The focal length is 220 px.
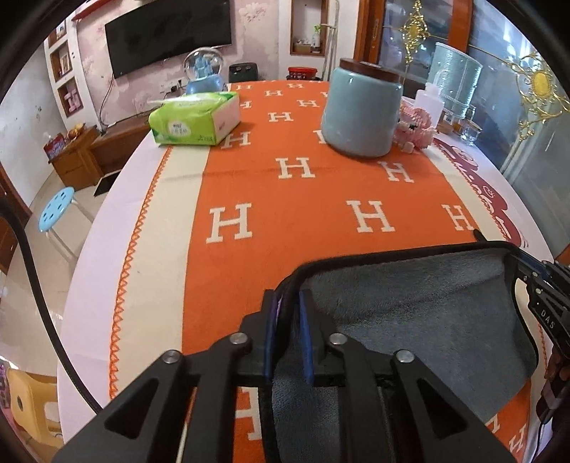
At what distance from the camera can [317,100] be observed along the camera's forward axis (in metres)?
0.44

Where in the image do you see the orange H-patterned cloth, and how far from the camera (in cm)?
(285, 199), 23.6 cm

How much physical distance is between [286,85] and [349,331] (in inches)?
25.44

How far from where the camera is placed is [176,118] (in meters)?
0.27

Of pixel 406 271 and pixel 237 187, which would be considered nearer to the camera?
pixel 406 271

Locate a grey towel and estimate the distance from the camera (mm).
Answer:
[420,306], 153 mm

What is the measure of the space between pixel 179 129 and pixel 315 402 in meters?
0.38

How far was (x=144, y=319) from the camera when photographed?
0.15 metres

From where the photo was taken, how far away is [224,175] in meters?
0.26

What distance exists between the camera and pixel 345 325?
5.78 inches

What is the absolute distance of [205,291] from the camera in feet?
0.57

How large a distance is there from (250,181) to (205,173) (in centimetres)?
6.5

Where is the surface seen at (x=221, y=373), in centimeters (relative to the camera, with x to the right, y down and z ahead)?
(-1.9, 4.1, 5.7)

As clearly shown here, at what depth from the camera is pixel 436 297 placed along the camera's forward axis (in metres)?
0.16

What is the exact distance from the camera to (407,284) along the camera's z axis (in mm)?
167

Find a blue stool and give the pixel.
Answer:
(56,208)

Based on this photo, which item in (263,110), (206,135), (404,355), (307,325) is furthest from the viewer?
(263,110)

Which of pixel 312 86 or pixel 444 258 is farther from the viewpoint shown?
pixel 312 86

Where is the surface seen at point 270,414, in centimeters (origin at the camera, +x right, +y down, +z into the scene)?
(-0.8, 10.5, 10.2)

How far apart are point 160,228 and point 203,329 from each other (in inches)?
4.82
